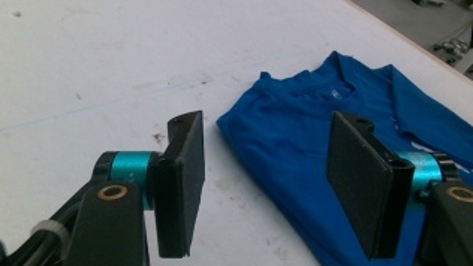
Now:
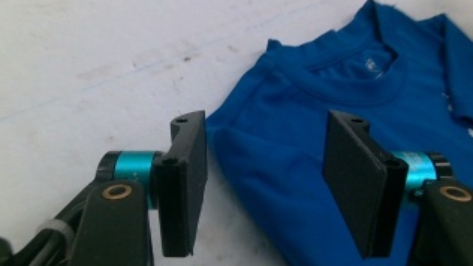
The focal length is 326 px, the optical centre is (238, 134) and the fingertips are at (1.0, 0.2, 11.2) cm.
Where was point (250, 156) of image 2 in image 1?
[250, 143]
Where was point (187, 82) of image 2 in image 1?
[205, 97]
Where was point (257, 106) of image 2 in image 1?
[253, 112]
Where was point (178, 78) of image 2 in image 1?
[199, 94]
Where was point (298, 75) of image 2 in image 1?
[283, 96]
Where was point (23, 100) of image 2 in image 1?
[99, 98]
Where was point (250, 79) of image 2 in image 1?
[248, 96]
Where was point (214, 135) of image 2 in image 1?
[226, 125]
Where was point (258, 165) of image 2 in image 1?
[255, 149]
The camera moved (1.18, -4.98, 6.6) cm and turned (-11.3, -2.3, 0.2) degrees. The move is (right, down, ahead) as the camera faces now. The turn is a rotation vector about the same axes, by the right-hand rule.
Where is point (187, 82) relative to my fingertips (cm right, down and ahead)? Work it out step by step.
In image 1: (205, 97)
Lens distortion: small
Without the rotation = (205, 97) rotated by (11.3, 2.3, -0.2) degrees = (217, 30)
Parallax in y = 30 - 82 = -52 px
Pixels from centre = 30 - 134 = -104 px
Depth = (focal length · move down - pixels from centre · move ahead) / parallax = (326 · (-4.98) - (-104) · 6.6) / (-52) = (-1623.48 - (-686.4)) / (-52) = -937.08 / (-52) = 18.0 cm
Right of the camera = (x - centre x) · depth / focal length = (187 - 238) · 18.0 / 326 = -2.8 cm
Down from the camera = (y - centre y) · depth / focal length = (82 - 134) · 18.0 / 326 = -2.9 cm
Offset = (right, down, depth) - fingertips = (-2.8, -2.9, 18.0) - (1.0, 0.2, 11.2) = (-3.8, -3.1, 6.8) cm
Is that point where the fingertips would close? no
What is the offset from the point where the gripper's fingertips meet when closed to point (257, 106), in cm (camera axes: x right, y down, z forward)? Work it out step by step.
In image 1: (253, 112)
Lens distortion: small
Without the rotation = (253, 112) rotated by (11.3, 2.3, -0.2) degrees = (267, 45)
Parallax in y = 45 - 106 = -61 px
Pixels from centre = 45 - 134 = -89 px
Depth = (focal length · move down - pixels from centre · move ahead) / parallax = (326 · (-4.98) - (-89) · 6.6) / (-61) = (-1623.48 - (-587.4)) / (-61) = -1036.08 / (-61) = 17.0 cm
Right of the camera = (x - centre x) · depth / focal length = (257 - 238) · 17.0 / 326 = 1.0 cm
Down from the camera = (y - centre y) · depth / focal length = (106 - 134) · 17.0 / 326 = -1.5 cm
Offset = (right, down, depth) - fingertips = (1.0, -1.5, 17.0) - (1.0, 0.2, 11.2) = (0.0, -1.7, 5.8) cm
Is that point where the fingertips would close? no
